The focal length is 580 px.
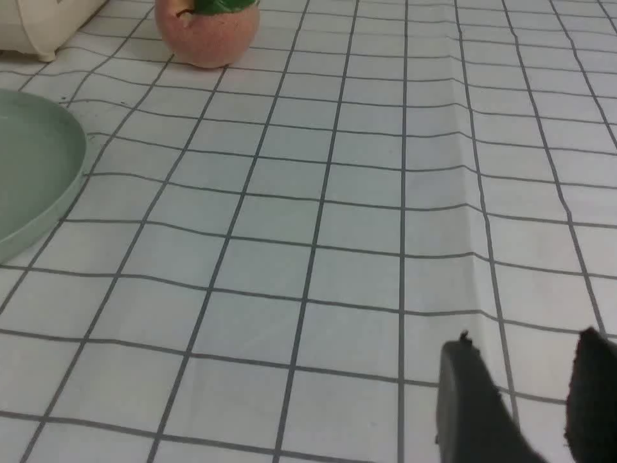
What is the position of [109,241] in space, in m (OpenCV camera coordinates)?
(-0.106, 0.005, 0.310)

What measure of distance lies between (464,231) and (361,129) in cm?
11.6

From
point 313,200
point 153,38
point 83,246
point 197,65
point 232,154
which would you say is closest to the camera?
point 83,246

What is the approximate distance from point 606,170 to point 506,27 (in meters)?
0.217

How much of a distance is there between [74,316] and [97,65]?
0.265m

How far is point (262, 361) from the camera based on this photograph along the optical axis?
254 mm

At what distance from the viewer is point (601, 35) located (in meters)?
0.520

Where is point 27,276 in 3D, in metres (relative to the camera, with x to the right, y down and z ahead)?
(-0.141, 0.023, 0.291)

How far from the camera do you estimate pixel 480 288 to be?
28.9 cm

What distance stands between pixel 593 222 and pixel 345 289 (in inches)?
5.94

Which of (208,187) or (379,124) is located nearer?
(208,187)

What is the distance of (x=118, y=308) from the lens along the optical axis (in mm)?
276

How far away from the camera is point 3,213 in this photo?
1.064 ft

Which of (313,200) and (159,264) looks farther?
(313,200)

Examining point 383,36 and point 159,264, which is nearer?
point 159,264

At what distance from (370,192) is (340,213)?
26 mm

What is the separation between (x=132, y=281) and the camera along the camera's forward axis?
289 mm

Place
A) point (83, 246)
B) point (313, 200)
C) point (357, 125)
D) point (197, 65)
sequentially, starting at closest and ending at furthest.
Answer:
point (83, 246), point (313, 200), point (357, 125), point (197, 65)

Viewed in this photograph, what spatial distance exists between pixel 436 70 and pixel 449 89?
0.030 meters

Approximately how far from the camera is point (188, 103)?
1.387 feet

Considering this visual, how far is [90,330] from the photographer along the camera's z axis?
0.265m

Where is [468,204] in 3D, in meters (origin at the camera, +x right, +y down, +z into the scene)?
(0.093, -0.016, 0.339)

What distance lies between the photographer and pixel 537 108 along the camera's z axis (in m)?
0.425
